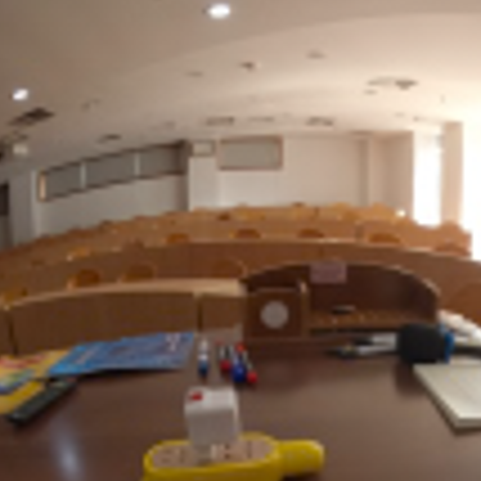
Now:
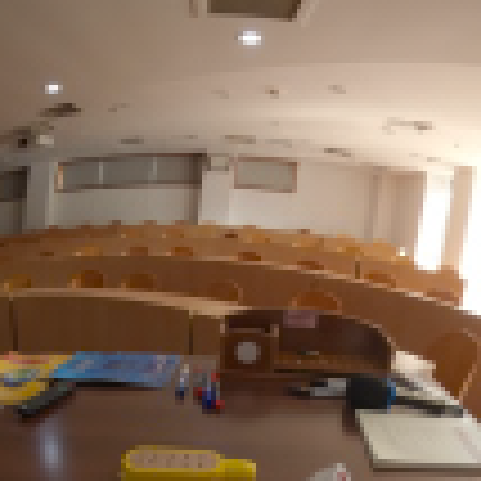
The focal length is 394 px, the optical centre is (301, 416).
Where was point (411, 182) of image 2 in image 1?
[399, 143]
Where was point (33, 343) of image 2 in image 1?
[31, 349]
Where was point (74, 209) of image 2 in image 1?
[60, 215]
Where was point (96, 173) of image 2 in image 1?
[78, 177]
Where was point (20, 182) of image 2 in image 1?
[2, 198]
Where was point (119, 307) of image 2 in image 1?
[119, 301]
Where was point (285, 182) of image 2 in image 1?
[271, 158]
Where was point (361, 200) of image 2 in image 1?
[351, 166]
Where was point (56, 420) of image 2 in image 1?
[58, 424]
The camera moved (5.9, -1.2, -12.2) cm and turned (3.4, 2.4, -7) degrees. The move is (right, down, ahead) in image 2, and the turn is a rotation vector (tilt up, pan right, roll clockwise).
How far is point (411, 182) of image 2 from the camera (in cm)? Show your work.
In image 1: (399, 143)
Lens distortion: too large to triangulate
Depth by eye ≈ 597.0 cm
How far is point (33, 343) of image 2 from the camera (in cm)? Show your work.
In image 1: (31, 349)
Lens distortion: too large to triangulate
Depth by eye ≈ 243.8 cm
